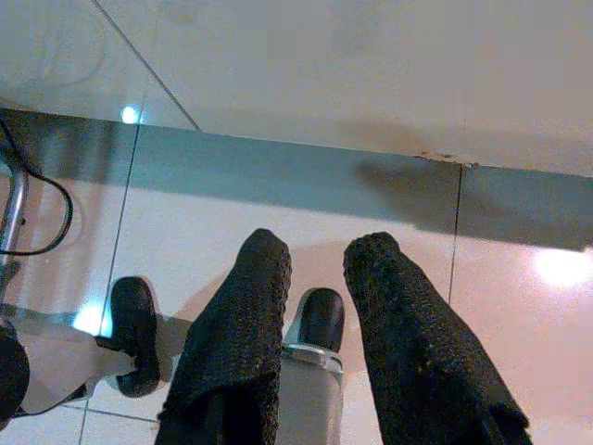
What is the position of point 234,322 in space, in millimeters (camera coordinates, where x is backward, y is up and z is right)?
(-64, -18, -11)

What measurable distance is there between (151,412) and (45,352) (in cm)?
30.6

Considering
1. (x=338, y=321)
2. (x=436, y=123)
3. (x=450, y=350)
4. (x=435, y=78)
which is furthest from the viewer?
(x=338, y=321)

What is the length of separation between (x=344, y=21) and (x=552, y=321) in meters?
0.577

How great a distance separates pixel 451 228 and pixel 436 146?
0.587 feet

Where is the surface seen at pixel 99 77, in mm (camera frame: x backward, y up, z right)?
(-412, 159, -220)

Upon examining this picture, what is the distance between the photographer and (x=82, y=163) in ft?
2.141

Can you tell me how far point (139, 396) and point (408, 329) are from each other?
66.9cm

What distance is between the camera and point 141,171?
64.5 cm

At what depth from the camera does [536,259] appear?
1.950ft

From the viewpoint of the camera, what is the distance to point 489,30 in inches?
9.67

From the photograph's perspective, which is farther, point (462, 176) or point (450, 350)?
point (462, 176)

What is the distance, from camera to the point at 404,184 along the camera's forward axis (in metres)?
0.613

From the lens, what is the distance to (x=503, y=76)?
29.4 cm

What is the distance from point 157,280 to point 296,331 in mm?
250

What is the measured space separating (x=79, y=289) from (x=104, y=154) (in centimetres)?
24.0

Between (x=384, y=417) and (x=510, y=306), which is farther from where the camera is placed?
(x=510, y=306)

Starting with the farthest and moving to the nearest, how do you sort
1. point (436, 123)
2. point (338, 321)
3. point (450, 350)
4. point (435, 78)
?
point (338, 321)
point (436, 123)
point (435, 78)
point (450, 350)

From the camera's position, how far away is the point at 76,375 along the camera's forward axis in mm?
418

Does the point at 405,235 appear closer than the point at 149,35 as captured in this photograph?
No

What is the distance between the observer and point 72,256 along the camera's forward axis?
64.6 centimetres

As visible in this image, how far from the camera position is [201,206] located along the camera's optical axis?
2.073 feet

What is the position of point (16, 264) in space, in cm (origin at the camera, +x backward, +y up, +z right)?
(-65.1, -7.9, -49.3)
